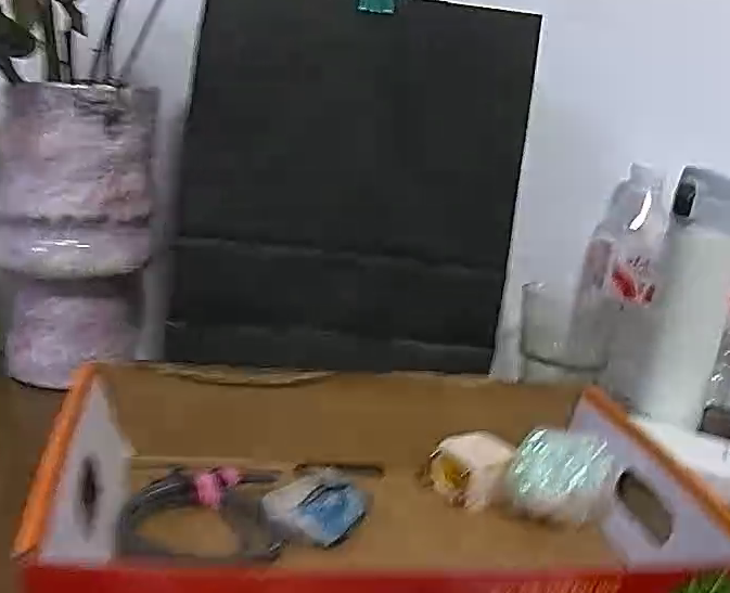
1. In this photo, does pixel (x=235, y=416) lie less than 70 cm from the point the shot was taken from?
yes
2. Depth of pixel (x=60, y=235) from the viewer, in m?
Around 0.573 m.
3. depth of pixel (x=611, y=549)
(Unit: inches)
Looks like 17.9 in.
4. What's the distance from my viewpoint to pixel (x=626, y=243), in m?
0.701 m or so.
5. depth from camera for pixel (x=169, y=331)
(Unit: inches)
Its depth is about 23.9 in.
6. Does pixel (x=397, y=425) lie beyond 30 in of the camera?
no
